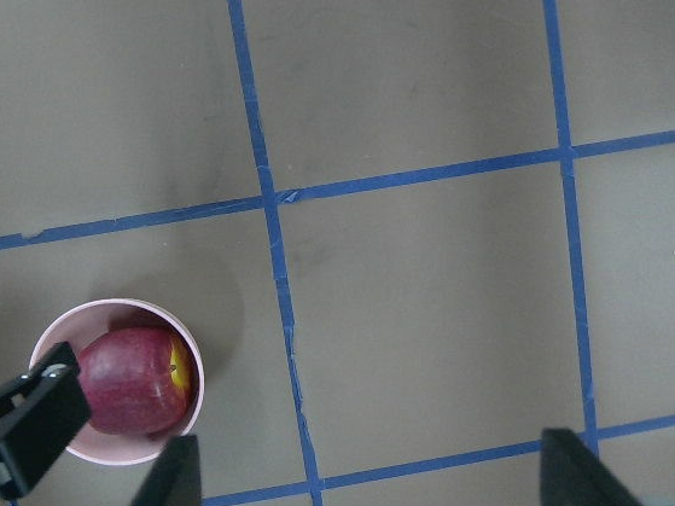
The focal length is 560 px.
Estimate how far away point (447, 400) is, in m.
0.458
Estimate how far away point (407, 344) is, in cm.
45.0
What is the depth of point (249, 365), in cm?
44.6
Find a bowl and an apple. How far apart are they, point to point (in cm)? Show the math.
Bowl: at (82, 325), depth ~ 40.9 cm
Apple: at (135, 368), depth ~ 37.4 cm
Gap across the image ~ 5.6 cm
Depth gap = 40.9 - 37.4 = 3.5 cm
Straight-line distance = sqrt(gap across the image**2 + depth gap**2) = sqrt(5.6**2 + 3.5**2) = 6.6 cm
